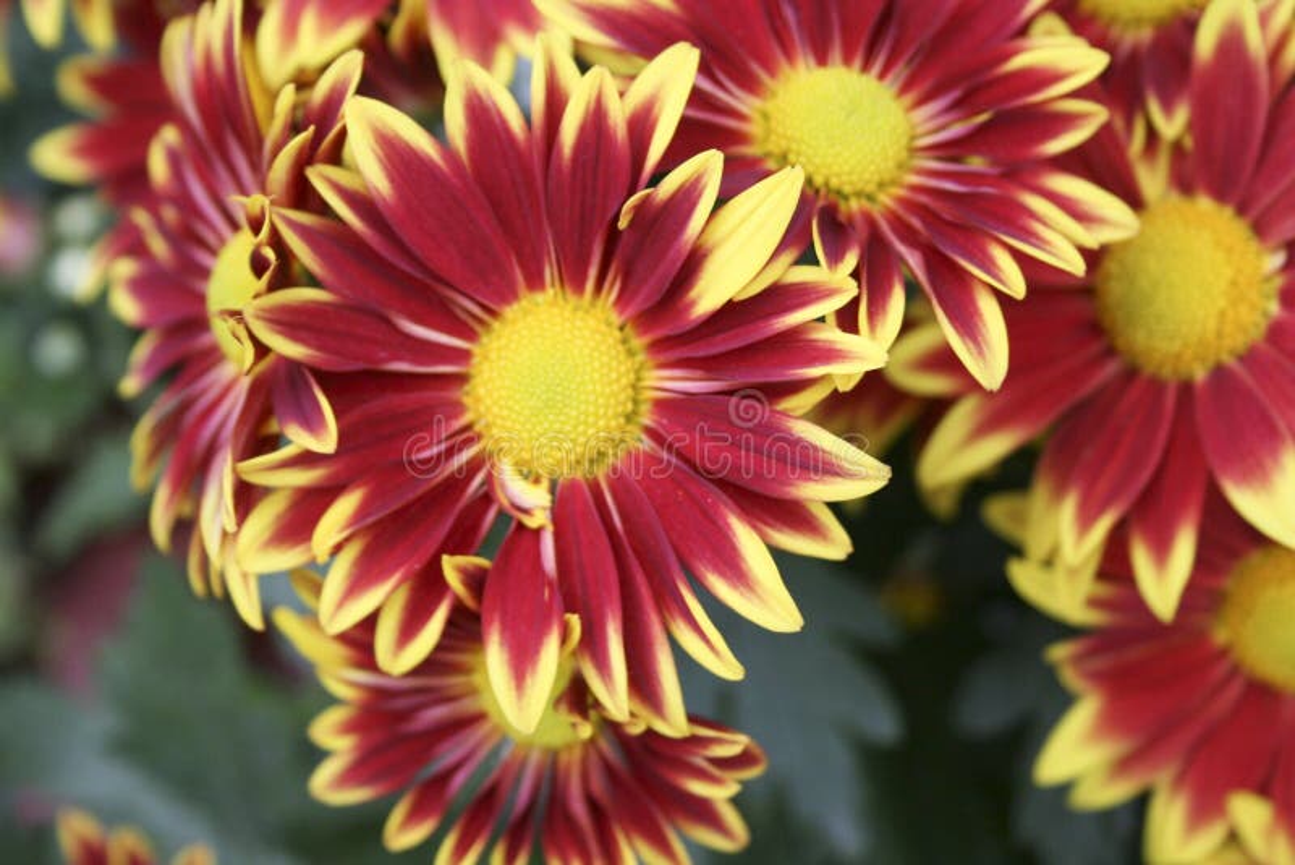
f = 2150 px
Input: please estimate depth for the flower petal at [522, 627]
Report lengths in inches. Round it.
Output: Close to 7 in.
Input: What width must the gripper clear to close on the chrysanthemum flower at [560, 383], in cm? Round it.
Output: 6 cm
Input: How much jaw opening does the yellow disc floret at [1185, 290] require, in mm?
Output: 17 mm, roughly.
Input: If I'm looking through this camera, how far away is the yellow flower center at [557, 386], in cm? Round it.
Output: 20 cm, roughly.
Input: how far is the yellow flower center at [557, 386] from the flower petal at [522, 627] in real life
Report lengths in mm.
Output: It's about 25 mm.
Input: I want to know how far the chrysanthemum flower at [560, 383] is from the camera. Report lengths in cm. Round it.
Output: Its depth is about 20 cm.
